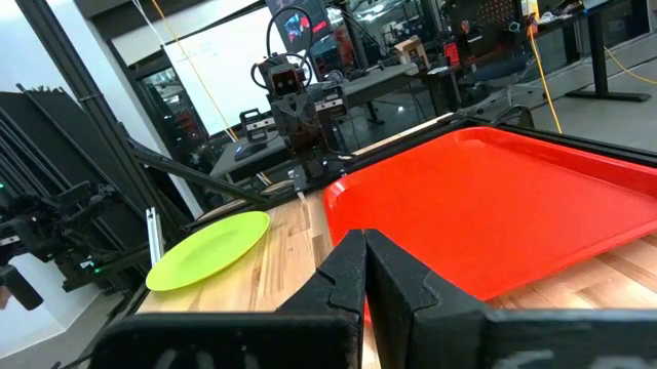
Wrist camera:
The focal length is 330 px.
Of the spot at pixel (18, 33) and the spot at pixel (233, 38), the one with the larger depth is the spot at pixel (233, 38).
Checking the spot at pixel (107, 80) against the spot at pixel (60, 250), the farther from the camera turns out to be the spot at pixel (107, 80).
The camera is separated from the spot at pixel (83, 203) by 0.87 meters.
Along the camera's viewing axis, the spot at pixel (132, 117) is 3.02 meters out.
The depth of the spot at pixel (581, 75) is 3.42 meters.
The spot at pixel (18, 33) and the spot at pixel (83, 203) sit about 2.36 meters from each other.
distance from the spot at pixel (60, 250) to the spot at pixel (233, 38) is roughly 2.63 meters
